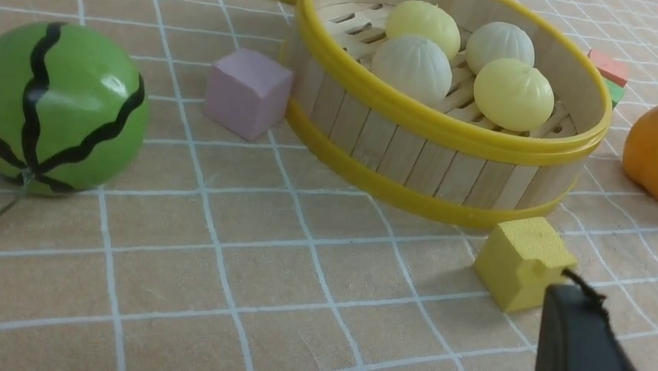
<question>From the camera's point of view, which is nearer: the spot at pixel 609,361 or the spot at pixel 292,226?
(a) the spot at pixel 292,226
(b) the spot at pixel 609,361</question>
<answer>b</answer>
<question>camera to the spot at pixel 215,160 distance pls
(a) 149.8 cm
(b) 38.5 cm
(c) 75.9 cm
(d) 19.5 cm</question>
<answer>b</answer>
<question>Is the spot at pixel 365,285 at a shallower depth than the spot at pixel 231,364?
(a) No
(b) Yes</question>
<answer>a</answer>
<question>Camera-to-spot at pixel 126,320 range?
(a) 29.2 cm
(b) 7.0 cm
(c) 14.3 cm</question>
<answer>a</answer>
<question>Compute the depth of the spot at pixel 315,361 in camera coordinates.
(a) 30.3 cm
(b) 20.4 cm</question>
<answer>a</answer>
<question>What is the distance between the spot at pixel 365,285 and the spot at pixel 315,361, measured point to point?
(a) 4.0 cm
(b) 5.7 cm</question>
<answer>b</answer>
